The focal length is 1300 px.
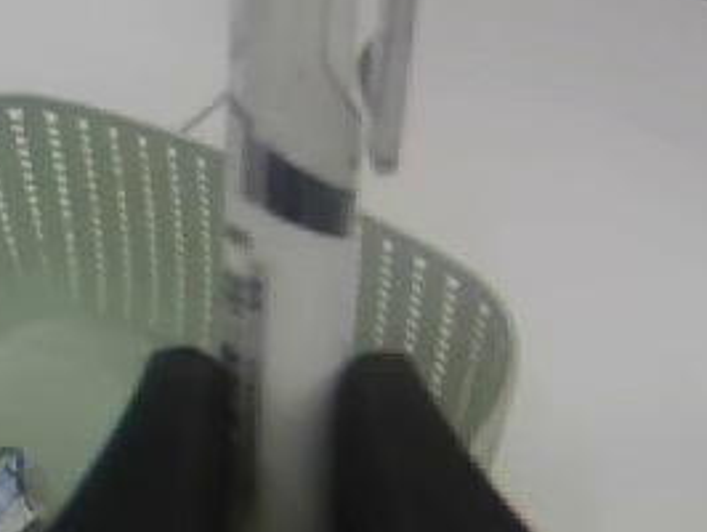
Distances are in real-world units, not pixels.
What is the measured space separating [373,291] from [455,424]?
46mm

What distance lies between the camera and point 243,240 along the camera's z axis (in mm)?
109

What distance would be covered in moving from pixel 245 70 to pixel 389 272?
11.32 inches

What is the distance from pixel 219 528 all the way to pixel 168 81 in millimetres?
473

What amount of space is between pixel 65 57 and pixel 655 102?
0.26 m

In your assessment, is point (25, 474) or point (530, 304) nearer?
point (25, 474)

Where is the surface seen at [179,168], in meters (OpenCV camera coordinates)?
(-0.055, -0.031, 0.413)

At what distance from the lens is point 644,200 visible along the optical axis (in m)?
0.52

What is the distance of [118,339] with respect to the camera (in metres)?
0.46

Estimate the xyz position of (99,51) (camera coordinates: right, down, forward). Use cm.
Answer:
(-11.4, -9.5, 57.4)

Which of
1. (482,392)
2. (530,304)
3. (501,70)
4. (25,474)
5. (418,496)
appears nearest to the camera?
(418,496)

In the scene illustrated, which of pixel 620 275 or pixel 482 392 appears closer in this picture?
pixel 482 392

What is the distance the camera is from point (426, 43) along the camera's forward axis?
584 mm

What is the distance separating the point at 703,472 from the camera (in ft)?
1.43

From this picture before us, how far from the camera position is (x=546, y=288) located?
487 mm

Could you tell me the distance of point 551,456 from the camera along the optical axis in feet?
1.44

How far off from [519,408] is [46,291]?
0.17m

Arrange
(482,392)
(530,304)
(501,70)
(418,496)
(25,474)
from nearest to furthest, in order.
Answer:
(418,496), (482,392), (25,474), (530,304), (501,70)

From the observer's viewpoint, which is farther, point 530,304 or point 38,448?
point 530,304

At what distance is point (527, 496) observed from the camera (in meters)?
0.43

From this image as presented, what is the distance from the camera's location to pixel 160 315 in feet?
1.49

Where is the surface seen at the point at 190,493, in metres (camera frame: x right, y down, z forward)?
(-0.011, 0.016, 0.094)
